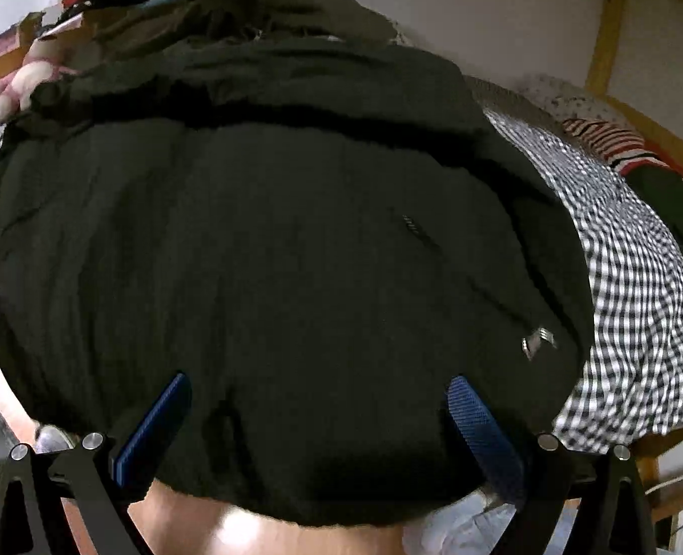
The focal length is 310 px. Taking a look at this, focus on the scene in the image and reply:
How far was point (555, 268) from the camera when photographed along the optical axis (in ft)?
0.520

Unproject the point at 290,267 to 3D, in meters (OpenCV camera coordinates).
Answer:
(-0.025, -0.005, 0.151)

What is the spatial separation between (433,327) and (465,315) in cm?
2.0

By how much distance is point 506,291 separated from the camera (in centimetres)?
15.3

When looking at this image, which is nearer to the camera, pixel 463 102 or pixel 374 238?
pixel 374 238

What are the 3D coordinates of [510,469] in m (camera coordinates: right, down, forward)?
(0.046, 0.050, 0.062)

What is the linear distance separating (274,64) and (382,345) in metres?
0.261

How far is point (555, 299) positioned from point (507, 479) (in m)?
0.130

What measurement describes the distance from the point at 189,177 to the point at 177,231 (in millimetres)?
40

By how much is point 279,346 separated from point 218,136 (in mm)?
152

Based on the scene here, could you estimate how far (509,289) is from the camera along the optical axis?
0.505 ft

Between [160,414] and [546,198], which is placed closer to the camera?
[160,414]

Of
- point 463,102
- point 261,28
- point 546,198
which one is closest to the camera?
point 546,198

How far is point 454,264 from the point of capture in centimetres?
15.9

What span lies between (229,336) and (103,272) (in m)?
0.092

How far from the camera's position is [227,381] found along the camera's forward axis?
0.417 ft

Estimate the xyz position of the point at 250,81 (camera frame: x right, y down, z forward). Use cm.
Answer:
(-7.1, -16.0, 20.7)

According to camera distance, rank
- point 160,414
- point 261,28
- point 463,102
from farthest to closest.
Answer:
1. point 261,28
2. point 463,102
3. point 160,414

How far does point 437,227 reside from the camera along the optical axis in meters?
0.166

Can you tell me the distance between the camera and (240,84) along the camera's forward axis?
20.4cm

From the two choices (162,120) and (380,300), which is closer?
(380,300)

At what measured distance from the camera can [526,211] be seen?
174 millimetres

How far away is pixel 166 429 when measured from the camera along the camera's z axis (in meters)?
0.080
